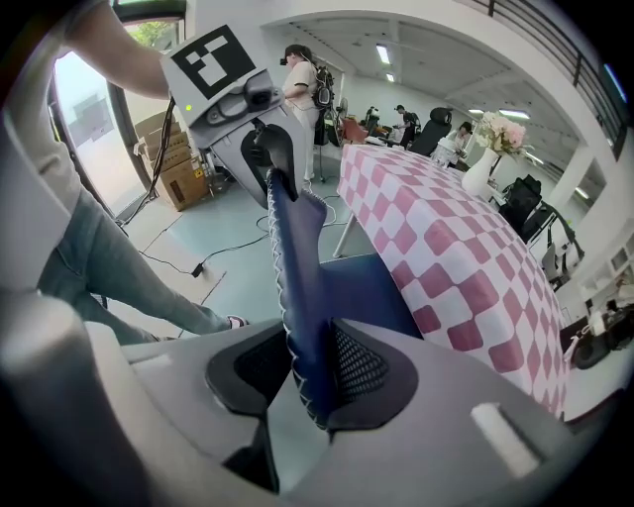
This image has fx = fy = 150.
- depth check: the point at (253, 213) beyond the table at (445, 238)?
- Yes
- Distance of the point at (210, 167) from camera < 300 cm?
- Yes
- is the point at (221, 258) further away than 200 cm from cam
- No
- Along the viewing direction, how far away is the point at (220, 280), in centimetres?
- Roughly 89.4 cm.
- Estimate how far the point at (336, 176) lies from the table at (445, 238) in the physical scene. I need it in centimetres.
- They're about 206.4 cm apart.
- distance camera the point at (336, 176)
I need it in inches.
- Maybe 80.9 in.
